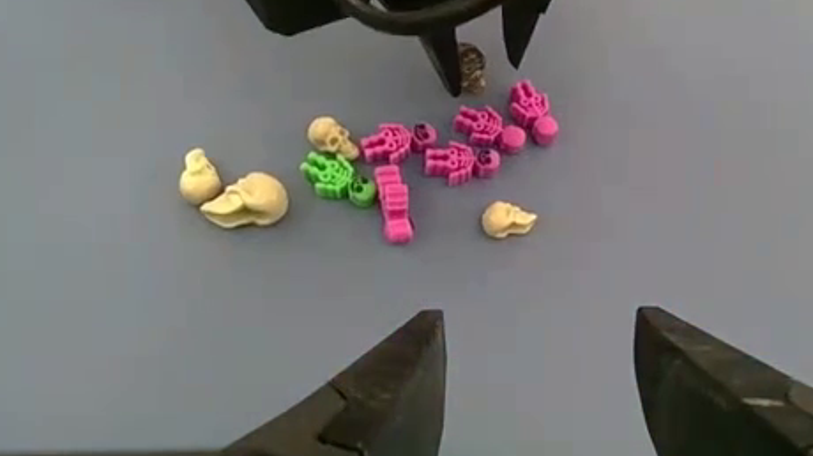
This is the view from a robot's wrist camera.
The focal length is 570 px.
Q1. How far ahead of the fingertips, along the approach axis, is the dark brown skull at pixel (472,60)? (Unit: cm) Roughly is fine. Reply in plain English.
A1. About 20 cm along the axis.

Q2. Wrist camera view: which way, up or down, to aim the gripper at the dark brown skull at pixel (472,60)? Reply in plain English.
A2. Up in the wrist-cam view.

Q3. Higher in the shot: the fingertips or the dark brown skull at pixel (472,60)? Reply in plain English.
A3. The dark brown skull at pixel (472,60) is higher in the shot.

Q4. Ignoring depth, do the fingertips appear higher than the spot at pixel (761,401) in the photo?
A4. Yes.

